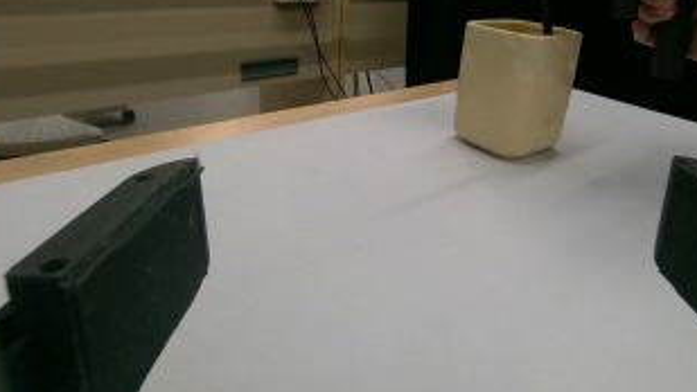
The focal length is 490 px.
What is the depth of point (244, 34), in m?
1.51
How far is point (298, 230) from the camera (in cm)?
30.8
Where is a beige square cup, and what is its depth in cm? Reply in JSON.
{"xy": [517, 64], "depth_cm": 39.4}
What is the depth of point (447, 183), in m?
0.38
